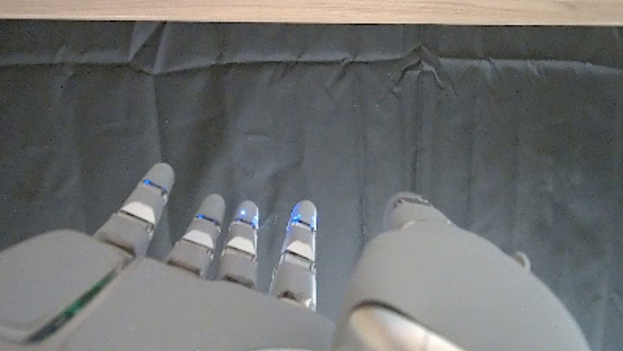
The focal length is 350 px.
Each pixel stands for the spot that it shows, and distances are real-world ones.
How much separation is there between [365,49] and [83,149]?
41.4cm

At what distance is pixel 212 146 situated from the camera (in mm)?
471

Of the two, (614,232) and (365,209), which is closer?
(365,209)

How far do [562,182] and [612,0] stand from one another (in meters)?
0.266

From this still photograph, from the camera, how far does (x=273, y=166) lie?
499 mm

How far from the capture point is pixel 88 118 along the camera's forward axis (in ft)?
1.383

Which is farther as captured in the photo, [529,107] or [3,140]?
[529,107]

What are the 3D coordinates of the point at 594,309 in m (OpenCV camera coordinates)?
(0.524, 0.235, 0.712)

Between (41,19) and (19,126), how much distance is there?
125 millimetres

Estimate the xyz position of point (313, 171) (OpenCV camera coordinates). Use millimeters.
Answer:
(0, -4, 519)

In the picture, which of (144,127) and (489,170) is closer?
(144,127)

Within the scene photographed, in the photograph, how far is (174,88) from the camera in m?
0.451

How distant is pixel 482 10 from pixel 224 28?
1.168 ft

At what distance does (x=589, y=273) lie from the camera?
2.302 ft

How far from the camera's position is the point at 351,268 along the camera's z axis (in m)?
0.546

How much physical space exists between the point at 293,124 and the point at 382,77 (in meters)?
0.153

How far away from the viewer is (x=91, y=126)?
0.423 metres

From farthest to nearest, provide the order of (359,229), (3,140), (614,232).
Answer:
(614,232) > (359,229) > (3,140)

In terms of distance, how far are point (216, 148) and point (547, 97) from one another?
0.557 metres

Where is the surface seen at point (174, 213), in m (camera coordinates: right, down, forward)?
(-0.192, 0.050, 0.460)

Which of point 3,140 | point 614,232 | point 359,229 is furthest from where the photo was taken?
point 614,232

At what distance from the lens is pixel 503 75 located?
24.17 inches

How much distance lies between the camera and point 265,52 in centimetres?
48.6
